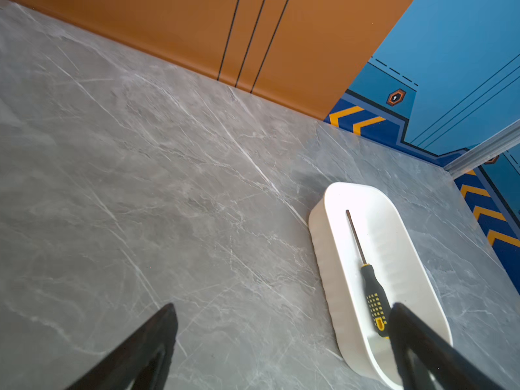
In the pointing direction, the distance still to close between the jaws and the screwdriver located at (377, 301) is 16 centimetres.
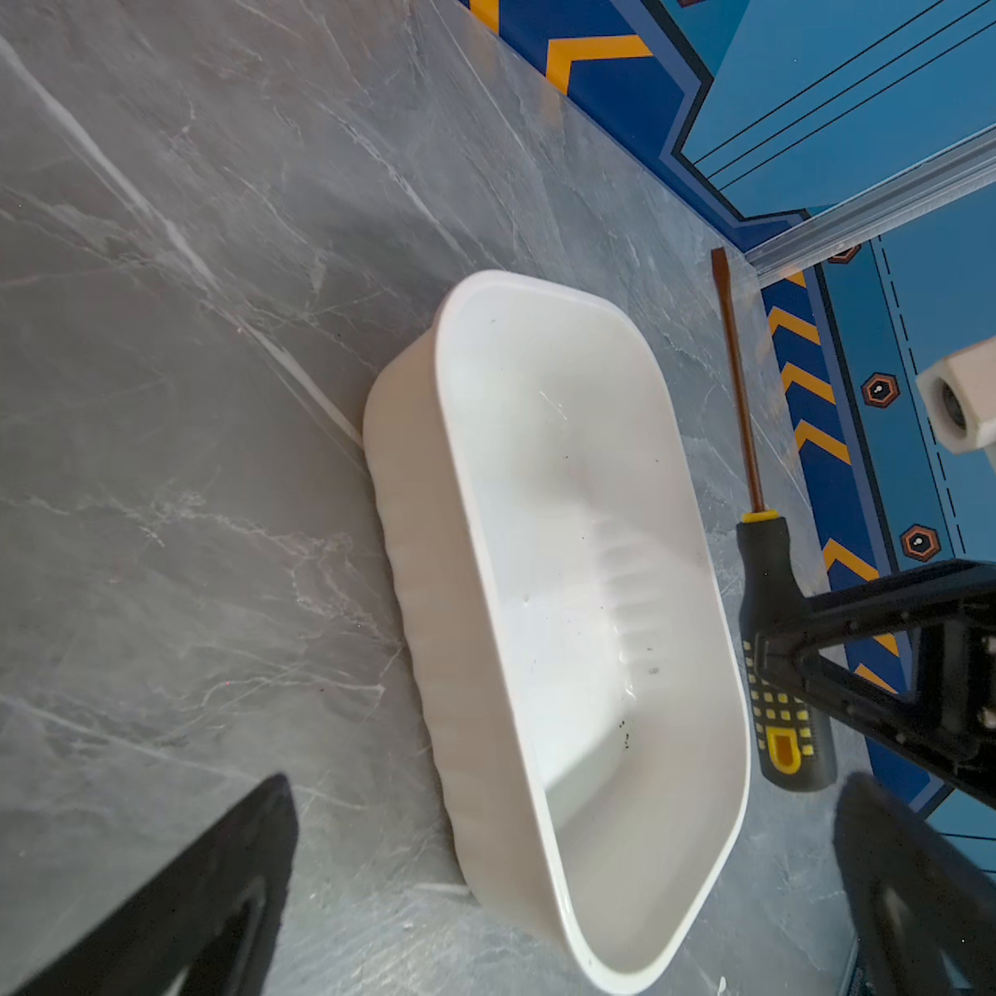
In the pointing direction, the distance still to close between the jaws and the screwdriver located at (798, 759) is 7 centimetres.
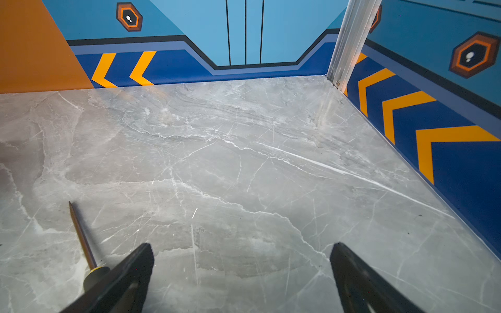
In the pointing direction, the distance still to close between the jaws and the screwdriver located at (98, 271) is 3 centimetres.
